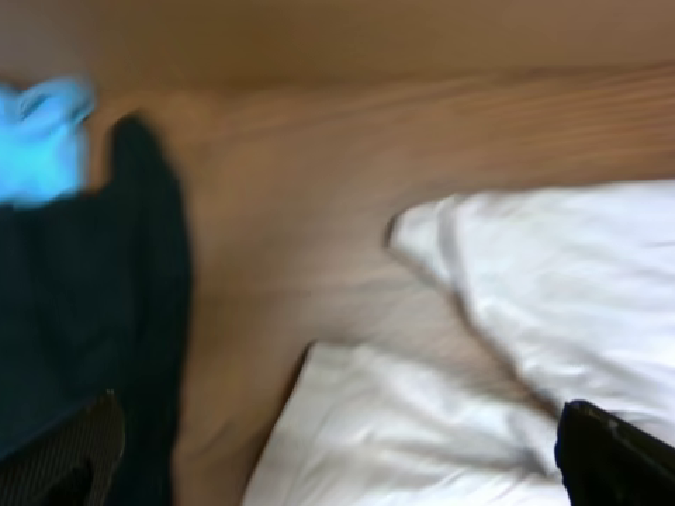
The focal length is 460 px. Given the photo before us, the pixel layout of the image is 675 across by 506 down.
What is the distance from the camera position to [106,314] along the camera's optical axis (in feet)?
1.037

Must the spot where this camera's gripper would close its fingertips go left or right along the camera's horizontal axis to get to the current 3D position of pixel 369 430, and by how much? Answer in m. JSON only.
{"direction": "right", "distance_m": 0.023}

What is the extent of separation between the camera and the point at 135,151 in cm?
34.5

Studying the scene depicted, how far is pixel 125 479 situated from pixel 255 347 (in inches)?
4.72

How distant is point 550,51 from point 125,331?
1.190ft

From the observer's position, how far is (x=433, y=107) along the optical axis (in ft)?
1.205

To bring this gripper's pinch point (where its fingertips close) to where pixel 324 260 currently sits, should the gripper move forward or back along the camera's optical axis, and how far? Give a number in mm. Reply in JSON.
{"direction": "forward", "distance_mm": 251}

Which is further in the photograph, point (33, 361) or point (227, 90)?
point (227, 90)

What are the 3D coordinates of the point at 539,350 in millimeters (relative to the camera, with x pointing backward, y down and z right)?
(-341, 74, 152)

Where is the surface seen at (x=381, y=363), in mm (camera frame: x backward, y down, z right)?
(-336, 82, 33)

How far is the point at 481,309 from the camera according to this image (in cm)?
34.5

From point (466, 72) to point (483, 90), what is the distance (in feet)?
0.076

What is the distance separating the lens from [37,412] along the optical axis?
0.983 ft

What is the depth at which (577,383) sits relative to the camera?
338 millimetres

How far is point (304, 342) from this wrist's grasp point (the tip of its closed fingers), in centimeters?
24.5

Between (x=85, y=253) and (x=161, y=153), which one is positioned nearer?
(x=85, y=253)

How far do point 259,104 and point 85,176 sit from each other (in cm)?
14.3

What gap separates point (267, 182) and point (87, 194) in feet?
0.429

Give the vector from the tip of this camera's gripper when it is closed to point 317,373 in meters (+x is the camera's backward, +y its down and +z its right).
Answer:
(-0.239, 0.054, -0.015)

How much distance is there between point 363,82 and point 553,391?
0.280 m

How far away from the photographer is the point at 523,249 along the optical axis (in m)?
0.353

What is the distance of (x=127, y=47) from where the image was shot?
0.295m

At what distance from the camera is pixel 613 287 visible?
1.149 ft

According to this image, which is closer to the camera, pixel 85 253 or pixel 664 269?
pixel 85 253

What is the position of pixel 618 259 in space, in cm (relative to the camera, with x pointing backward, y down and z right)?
(-35.4, 0.5, 22.1)
